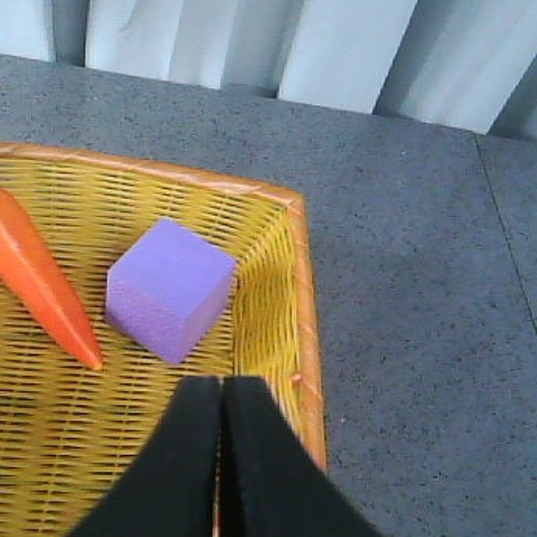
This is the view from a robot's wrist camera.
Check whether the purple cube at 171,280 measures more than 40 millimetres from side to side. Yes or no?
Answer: yes
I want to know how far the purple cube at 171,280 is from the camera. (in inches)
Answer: 18.8
